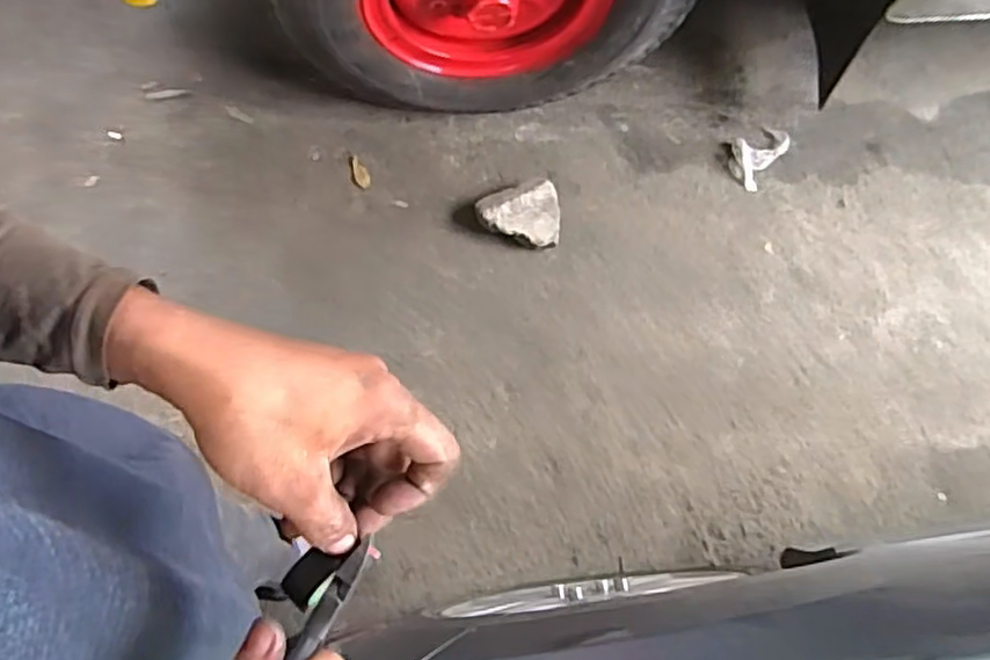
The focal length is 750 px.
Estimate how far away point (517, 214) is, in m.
1.492
